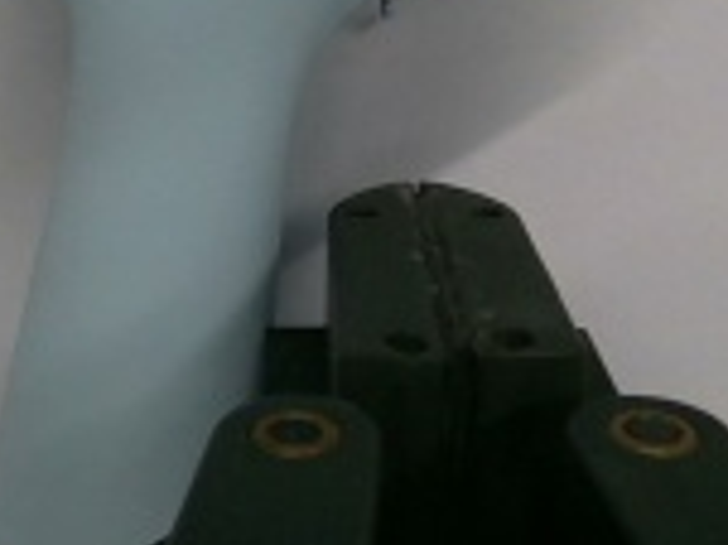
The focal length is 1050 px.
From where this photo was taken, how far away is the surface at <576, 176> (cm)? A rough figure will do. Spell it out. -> thirteen centimetres
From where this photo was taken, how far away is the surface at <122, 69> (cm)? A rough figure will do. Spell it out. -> nine centimetres
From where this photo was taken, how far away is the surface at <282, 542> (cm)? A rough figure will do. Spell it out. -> six centimetres
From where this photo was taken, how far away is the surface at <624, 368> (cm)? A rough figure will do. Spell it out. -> twelve centimetres
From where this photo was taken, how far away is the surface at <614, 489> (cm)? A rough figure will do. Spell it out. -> seven centimetres
